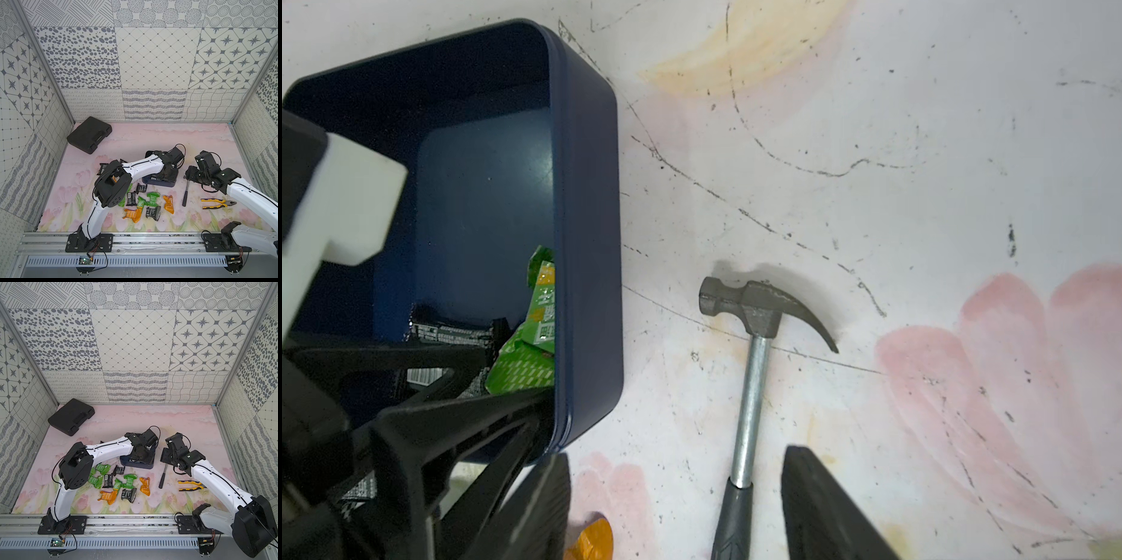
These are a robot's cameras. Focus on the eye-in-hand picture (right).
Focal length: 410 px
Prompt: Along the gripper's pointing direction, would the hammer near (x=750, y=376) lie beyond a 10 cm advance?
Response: no

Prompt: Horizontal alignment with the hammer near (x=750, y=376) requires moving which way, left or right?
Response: right

